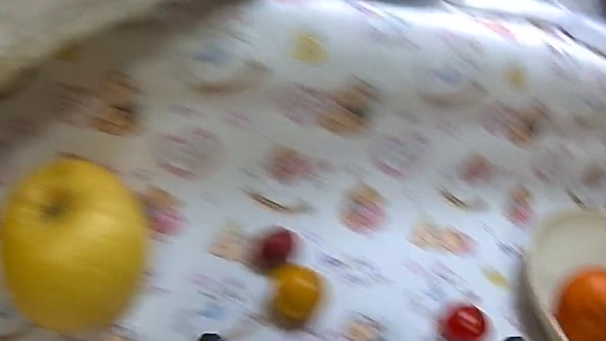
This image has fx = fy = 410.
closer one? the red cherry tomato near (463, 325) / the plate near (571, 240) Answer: That's the red cherry tomato.
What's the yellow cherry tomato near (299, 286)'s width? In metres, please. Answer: I'd estimate 0.026 m.
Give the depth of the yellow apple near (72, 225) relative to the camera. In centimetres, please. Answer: That's 14.7 cm.
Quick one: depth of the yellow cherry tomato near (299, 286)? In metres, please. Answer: Somewhere near 0.205 m.
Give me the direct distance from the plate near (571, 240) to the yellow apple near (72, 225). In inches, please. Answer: I'd say 13.0 in.
